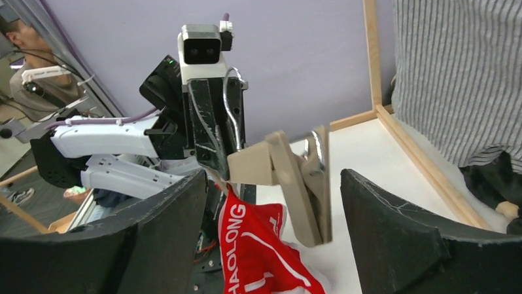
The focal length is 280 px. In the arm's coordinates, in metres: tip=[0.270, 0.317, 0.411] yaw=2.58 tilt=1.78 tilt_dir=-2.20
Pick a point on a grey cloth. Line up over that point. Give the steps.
Grey cloth: at (445, 66)
Spot straight below the gripper: (273, 174)
Offset right in the picture ≈ 0.184 m
Offset up in the picture ≈ 0.208 m
Picture right, in the arm's axes = (cos(yaw), sin(yaw)) = (cos(2.58), sin(2.58)) = (-0.846, 0.533)
Picture up, in the arm's axes = (-sin(yaw), cos(yaw)) = (-0.533, -0.846)
Move = offset right * picture right + offset up * picture up = 0.184 * (-0.846, 0.533) + 0.208 * (-0.533, -0.846) = (-0.267, -0.078) m
Goal = tip + move = (0.270, 0.317) + (-0.267, -0.078) = (0.003, 0.239) m
Length of the move = sqrt((-0.267)^2 + (-0.078)^2) = 0.278 m
Lined up before the move (within 0.02 m)? 0.278 >= 0.02, so no
